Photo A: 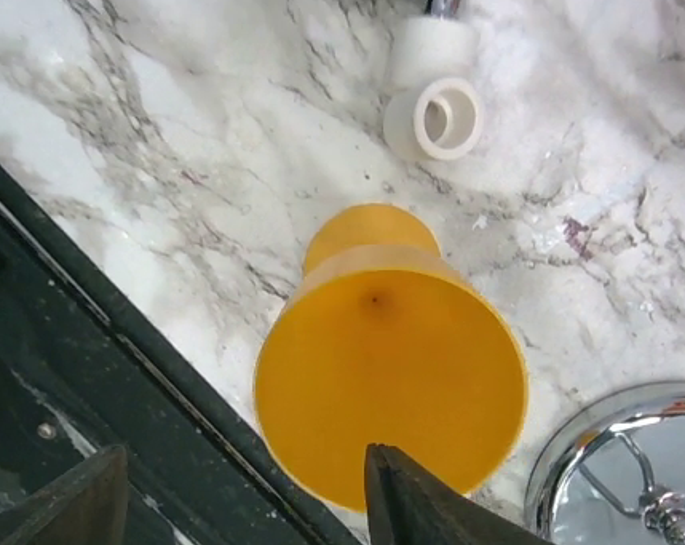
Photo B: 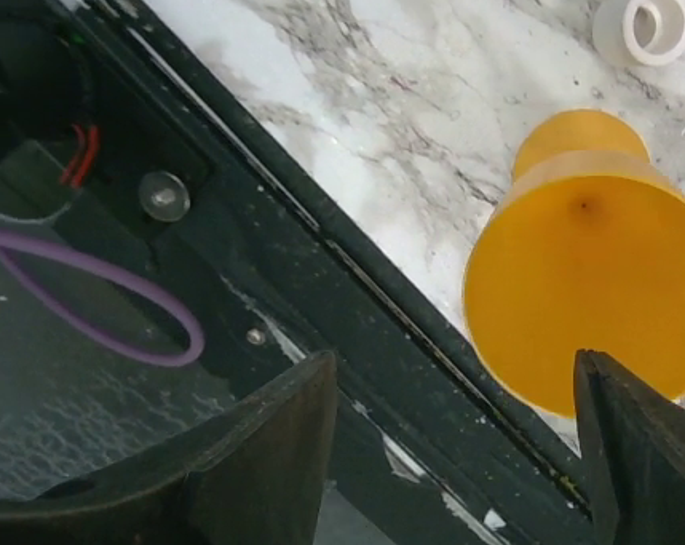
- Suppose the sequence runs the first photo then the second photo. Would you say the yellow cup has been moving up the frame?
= yes
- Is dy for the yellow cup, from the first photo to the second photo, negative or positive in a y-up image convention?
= positive
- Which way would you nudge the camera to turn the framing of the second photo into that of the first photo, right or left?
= right
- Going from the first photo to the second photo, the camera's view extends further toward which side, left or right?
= left
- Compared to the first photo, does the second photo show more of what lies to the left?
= yes
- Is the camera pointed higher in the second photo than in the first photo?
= no
